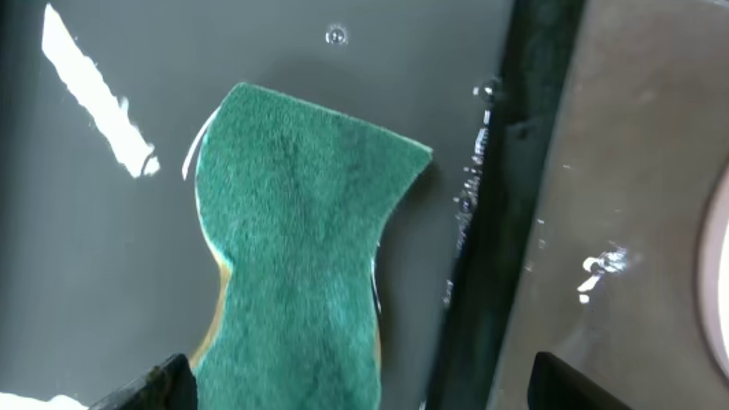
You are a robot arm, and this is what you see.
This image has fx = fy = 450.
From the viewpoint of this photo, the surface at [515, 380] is 19 cm away.
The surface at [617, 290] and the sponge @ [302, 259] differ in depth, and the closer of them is the sponge @ [302, 259].
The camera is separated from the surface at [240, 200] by 13 cm.
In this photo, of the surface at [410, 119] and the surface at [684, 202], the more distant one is the surface at [684, 202].
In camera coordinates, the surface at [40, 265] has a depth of 15 cm.
